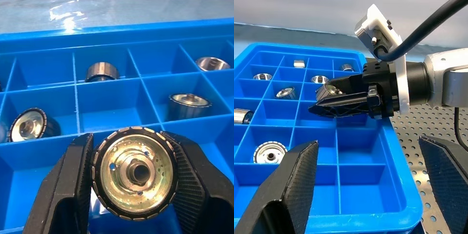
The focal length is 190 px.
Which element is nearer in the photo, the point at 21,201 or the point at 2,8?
the point at 21,201

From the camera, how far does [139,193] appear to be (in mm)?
79

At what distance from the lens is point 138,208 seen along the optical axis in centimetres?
7.7

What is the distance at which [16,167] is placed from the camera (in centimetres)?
13.6

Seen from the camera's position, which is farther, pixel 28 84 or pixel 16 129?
pixel 28 84

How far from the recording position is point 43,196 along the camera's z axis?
5.9 cm

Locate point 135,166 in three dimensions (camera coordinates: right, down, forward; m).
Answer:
(0.007, 0.020, 0.079)

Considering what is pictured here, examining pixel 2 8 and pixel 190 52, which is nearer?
pixel 190 52

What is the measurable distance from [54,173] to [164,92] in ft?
0.43

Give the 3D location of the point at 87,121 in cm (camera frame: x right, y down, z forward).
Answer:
(-2.6, 0.4, 17.0)

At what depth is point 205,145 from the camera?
16.4 centimetres

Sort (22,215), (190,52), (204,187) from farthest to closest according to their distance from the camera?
(190,52) > (22,215) > (204,187)

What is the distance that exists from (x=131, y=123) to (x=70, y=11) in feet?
0.97

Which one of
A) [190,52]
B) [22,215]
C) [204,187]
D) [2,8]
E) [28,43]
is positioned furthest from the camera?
[2,8]

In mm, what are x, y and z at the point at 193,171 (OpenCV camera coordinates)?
(27, 19, 69)

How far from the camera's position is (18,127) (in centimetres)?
13.7

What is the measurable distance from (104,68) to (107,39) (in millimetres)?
30

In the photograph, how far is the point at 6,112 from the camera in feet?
0.46

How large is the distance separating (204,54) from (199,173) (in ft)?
0.58

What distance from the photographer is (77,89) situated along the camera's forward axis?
5.99 inches

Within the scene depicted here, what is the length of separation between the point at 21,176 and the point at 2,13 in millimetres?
351

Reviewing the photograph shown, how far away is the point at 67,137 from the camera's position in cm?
12.1

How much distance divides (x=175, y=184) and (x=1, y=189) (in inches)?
4.20
